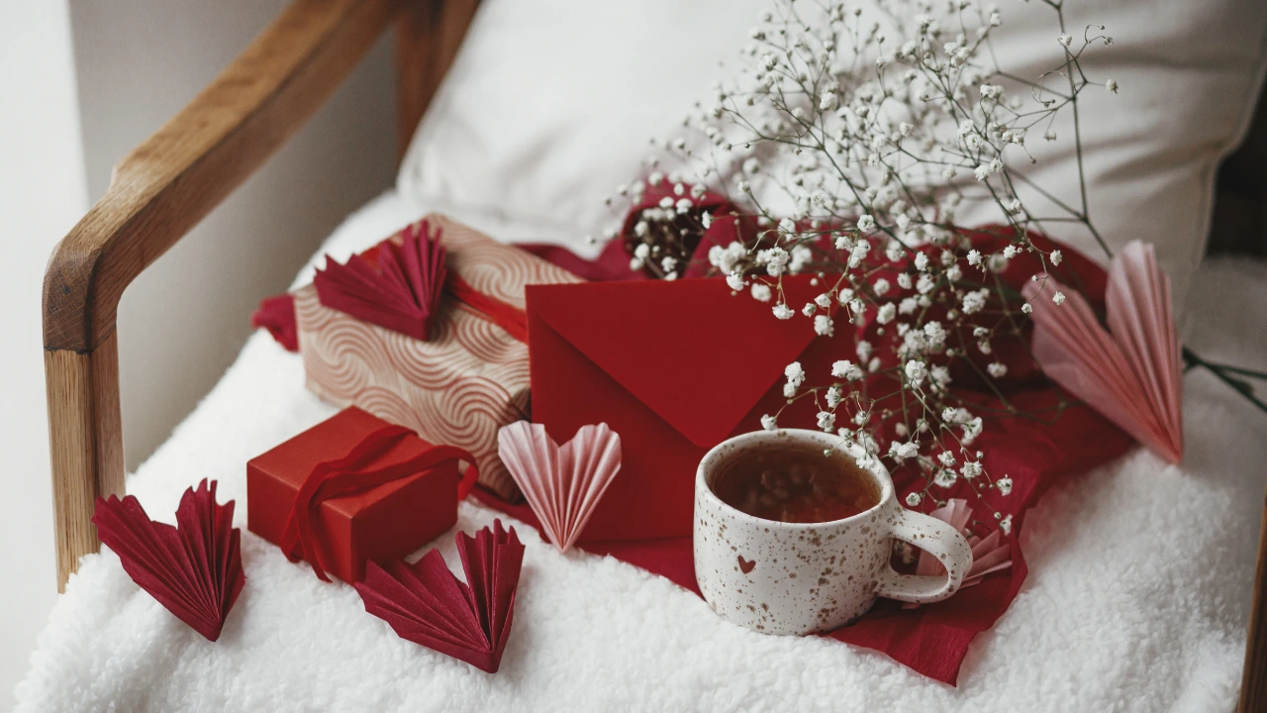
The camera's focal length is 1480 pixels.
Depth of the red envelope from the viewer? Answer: 69.1 centimeters or so.
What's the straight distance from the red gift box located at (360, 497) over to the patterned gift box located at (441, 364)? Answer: Straight line: 10.0 centimeters.
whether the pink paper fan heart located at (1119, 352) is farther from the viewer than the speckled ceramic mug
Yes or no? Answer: Yes.
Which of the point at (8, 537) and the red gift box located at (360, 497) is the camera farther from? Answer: The point at (8, 537) is further away.
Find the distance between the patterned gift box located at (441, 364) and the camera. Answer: About 73.7 centimeters.
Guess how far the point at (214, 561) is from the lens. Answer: About 64.6 centimeters from the camera.
